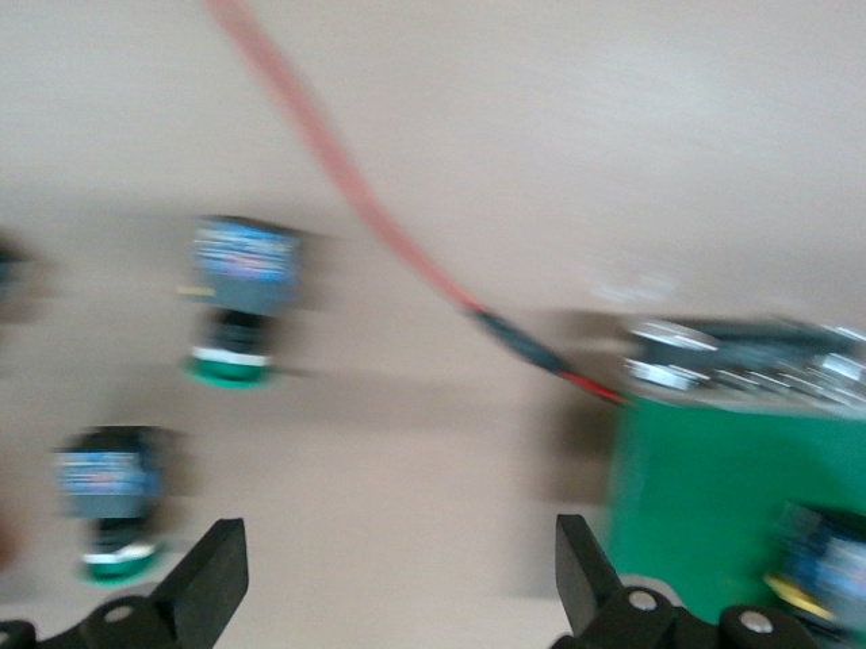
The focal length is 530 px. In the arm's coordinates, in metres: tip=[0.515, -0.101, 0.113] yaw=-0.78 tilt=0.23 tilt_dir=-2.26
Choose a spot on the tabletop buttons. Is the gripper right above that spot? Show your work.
Tabletop buttons: pixel (237, 304)
Going straight down, the gripper lands at: (412, 374)
Error right in the image ≈ -0.078 m
Error up in the image ≈ 0.049 m
Image right, in the arm's axes = (cos(yaw), sin(yaw)) = (cos(-0.78), sin(-0.78)) = (0.711, -0.703)
Image up, in the arm's axes = (-sin(yaw), cos(yaw)) = (0.703, 0.711)
Move = error right · image right + error up · image up = -0.078 · (0.711, -0.703) + 0.049 · (0.703, 0.711) = (-0.021, 0.090) m
Goal = tip + move = (0.515, -0.101) + (-0.021, 0.090) = (0.494, -0.011) m
Distance to move = √((-0.021)² + 0.090²) = 0.092 m
Lined up (within 0.02 m)? 0.092 ≥ 0.02, so no
